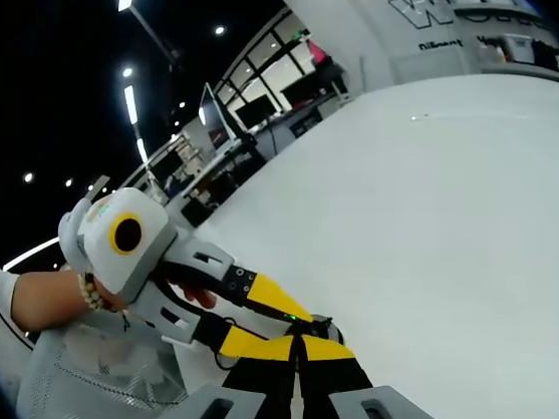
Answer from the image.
Between the spot at pixel <321, 251> and the spot at pixel <233, 336>, the one lying at greater depth is the spot at pixel <321, 251>.
The spot at pixel <393, 66> and the spot at pixel <284, 263> are 118.5 cm apart.
The range from the camera to the spot at pixel <416, 175> is 21.1 cm.
From where the picture was taken, the spot at pixel <393, 66> is about 82.3 cm away.
The camera sees the spot at pixel <284, 263> at a depth of 22.8 cm.
Measured from the camera, the closer of the spot at pixel <338, 96> and the spot at pixel <364, 344> is the spot at pixel <364, 344>.
